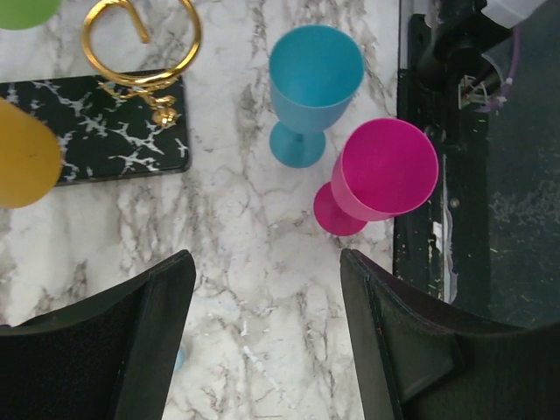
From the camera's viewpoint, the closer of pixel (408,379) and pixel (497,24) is pixel (408,379).
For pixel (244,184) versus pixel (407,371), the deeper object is pixel (244,184).
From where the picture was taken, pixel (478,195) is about 0.45 metres away.
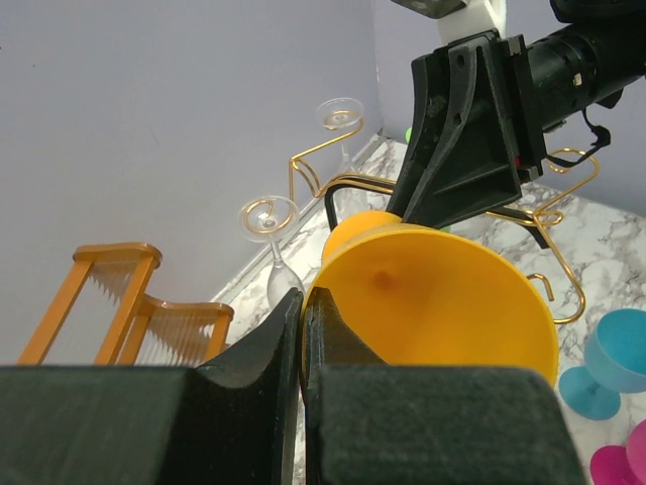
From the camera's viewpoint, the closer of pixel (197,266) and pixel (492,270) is pixel (492,270).
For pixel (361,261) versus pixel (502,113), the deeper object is pixel (502,113).
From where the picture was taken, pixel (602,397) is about 0.54 metres away.
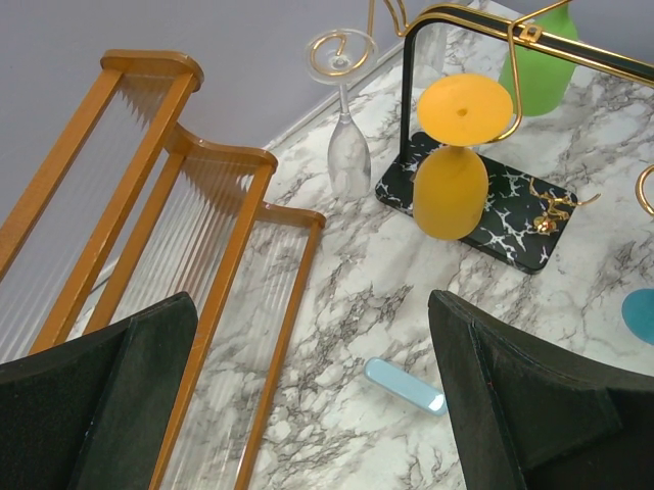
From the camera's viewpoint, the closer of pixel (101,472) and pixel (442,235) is pixel (101,472).
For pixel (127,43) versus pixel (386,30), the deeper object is pixel (386,30).
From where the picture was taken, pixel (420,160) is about 0.63 metres away.
